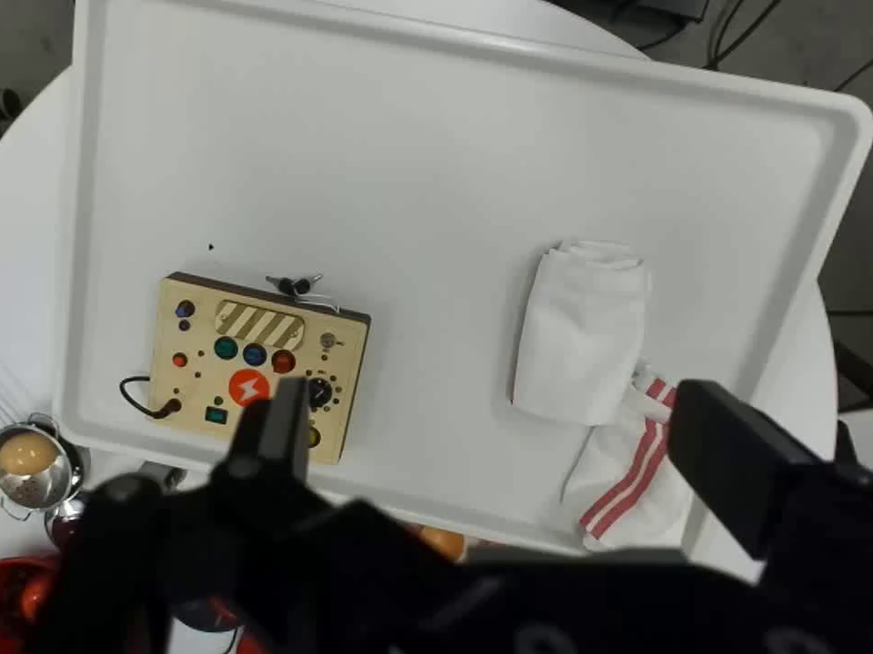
<question>If the white tray at <378, 151> stays put, which way does the white towel at <580, 343> go to reach it, right or left?</question>
<answer>Left</answer>
<question>I need the white towel at <580, 343> at the black dial. Do I move it left or right in the picture?</question>
<answer>Left</answer>
<question>Relative to where the white tray at <378, 151> is in the frame, is the white towel at <580, 343> up or down?</question>
<answer>Down</answer>
